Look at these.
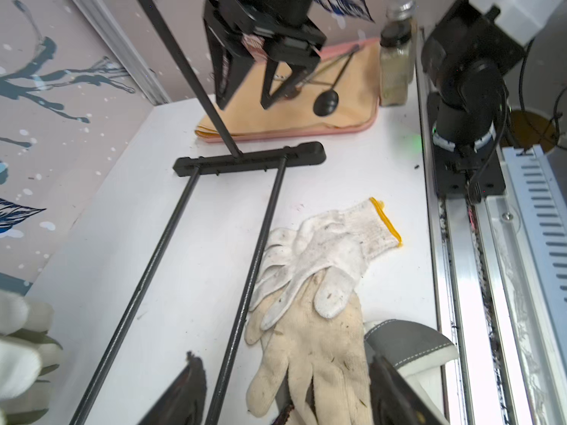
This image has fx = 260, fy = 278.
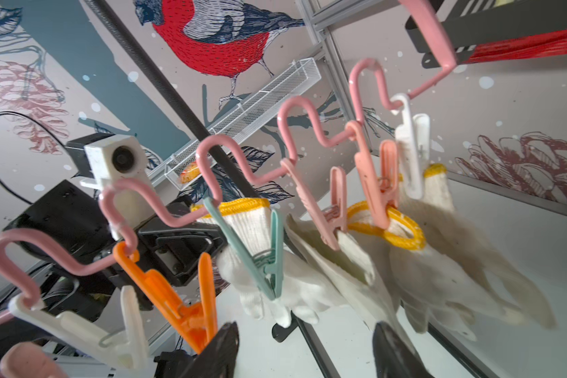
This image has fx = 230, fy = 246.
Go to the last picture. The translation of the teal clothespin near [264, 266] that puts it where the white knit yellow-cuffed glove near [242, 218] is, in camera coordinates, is 16 millimetres to the left, 36 millimetres up and 7 millimetres back.
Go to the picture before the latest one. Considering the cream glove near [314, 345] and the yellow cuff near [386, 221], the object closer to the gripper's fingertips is the cream glove.
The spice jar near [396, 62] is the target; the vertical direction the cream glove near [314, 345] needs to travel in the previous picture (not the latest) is up.
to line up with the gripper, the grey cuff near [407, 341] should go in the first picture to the left.
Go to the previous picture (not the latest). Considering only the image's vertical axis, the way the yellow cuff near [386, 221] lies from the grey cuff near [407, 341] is up.
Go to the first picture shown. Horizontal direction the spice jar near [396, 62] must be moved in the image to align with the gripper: left.
